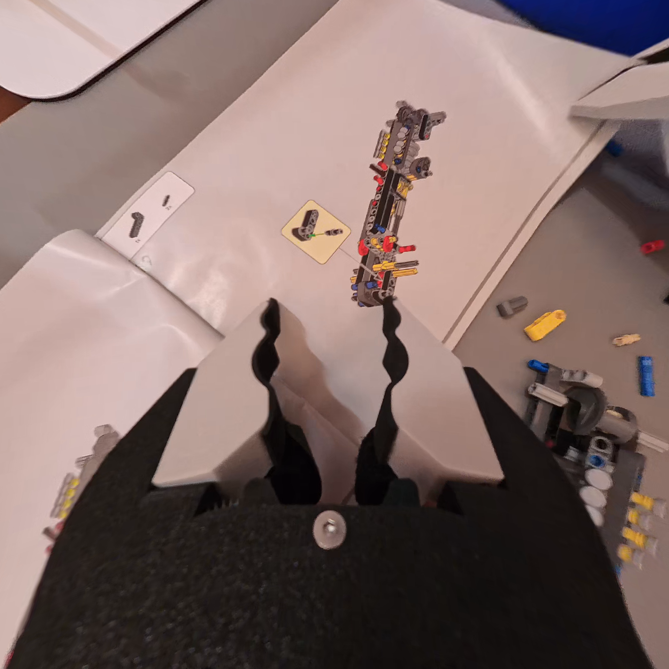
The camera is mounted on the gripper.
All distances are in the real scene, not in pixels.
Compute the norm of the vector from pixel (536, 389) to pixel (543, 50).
~24.2 cm
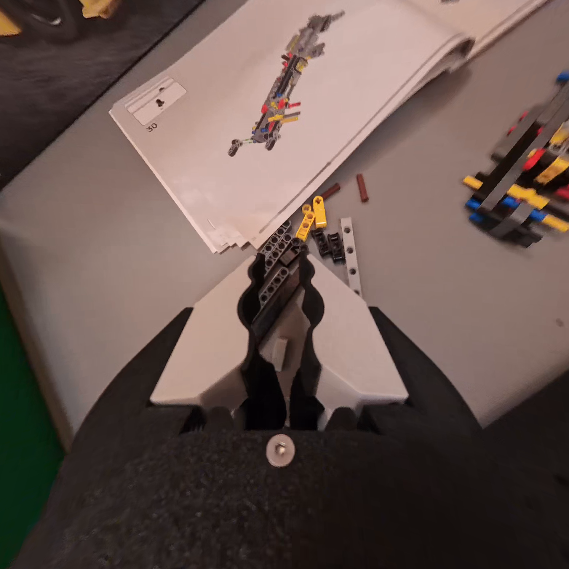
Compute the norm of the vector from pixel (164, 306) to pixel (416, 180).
~22.3 cm
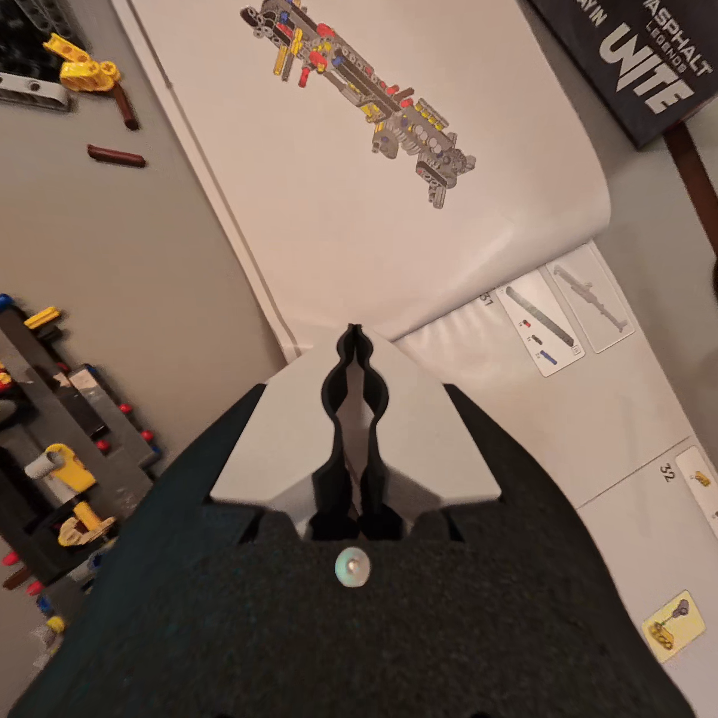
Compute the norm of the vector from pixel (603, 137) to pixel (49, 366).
~33.2 cm
